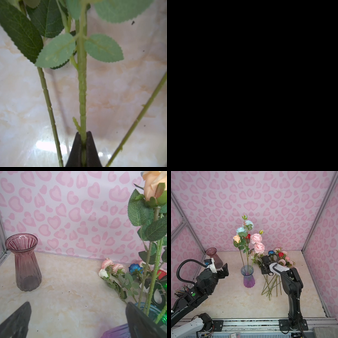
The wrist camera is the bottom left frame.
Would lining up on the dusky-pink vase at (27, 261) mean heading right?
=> No.
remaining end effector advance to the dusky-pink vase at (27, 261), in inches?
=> 9.6 in.
